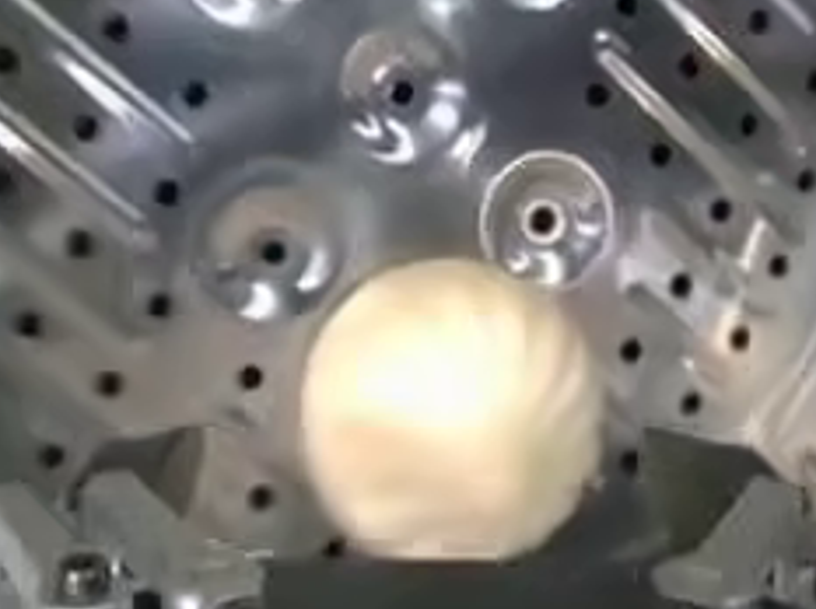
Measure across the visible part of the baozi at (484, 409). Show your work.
True span ≈ 7.3 cm
Endpoints: (299, 409), (604, 409)
Apparent span = 604 - 299 = 305 px
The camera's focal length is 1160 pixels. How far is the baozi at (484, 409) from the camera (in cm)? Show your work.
Distance from the camera = focal length * true span / apparent span = 1160 * 7.3 / 305 = 27.8 cm
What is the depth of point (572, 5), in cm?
30.1
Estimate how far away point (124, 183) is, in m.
0.281
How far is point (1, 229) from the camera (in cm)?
27.4
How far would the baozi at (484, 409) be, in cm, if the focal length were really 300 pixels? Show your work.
Distance from the camera = focal length * true span / apparent span = 300 * 7.3 / 305 = 7.2 cm
